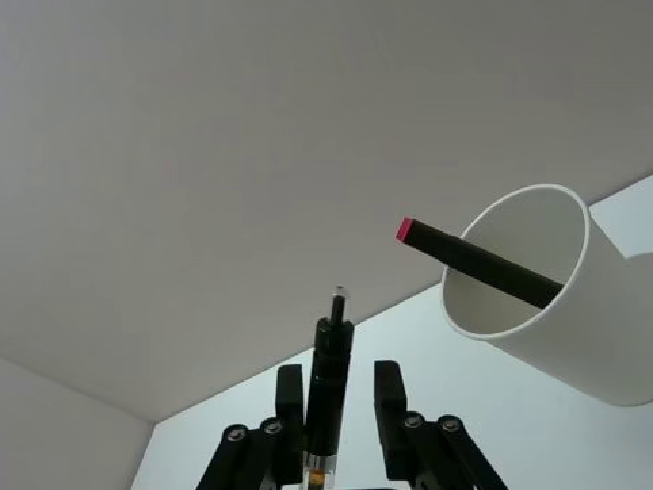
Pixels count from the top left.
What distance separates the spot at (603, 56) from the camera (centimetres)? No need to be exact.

31 centimetres.

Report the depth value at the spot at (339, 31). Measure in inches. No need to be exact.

13 inches.

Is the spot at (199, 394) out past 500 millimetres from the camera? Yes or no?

Yes.

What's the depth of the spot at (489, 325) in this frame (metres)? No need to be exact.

0.29 metres.

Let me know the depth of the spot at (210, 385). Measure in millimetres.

758 millimetres.

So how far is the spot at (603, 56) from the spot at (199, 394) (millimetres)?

681 millimetres.

